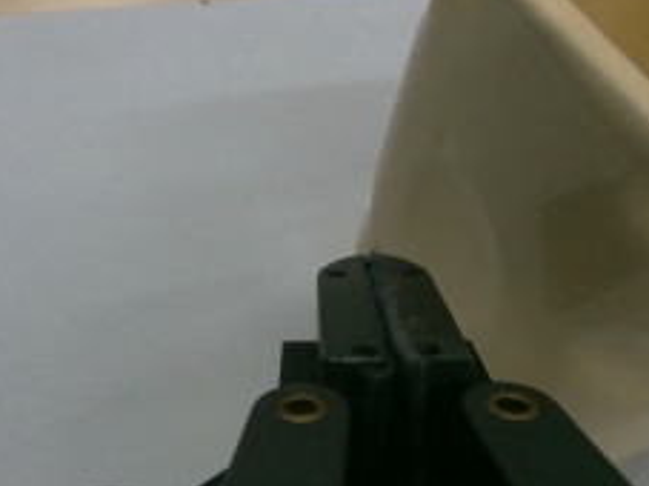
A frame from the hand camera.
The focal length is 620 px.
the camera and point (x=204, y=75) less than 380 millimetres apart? Yes
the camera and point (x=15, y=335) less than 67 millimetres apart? No
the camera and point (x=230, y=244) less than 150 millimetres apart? No
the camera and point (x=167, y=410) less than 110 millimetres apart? No
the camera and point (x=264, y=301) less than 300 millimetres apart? Yes
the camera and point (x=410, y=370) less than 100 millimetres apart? Yes
